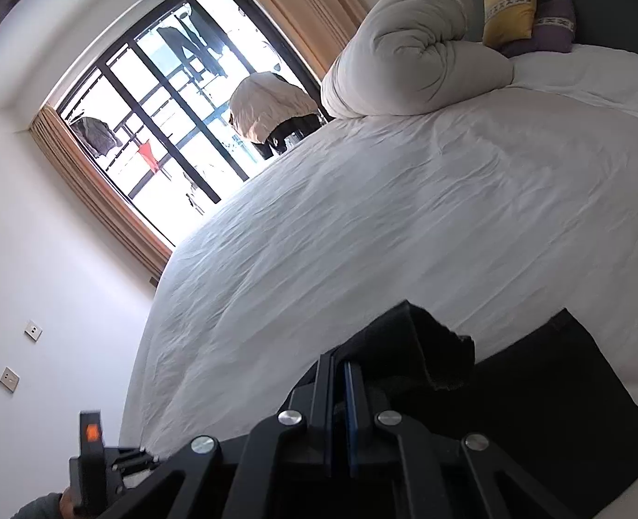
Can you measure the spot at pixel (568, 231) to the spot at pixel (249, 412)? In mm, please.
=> They're about 475 mm apart.
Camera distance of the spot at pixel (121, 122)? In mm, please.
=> The spot at pixel (121, 122) sits about 2193 mm away.
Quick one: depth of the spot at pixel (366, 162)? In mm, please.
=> It's roughly 716 mm from the lens.
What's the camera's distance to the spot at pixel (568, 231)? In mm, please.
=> Roughly 254 mm from the viewpoint.
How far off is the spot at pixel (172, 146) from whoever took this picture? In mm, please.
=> Maybe 2361 mm.
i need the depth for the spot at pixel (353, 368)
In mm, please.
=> Roughly 108 mm.
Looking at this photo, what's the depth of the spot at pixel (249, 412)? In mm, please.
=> That's 333 mm.
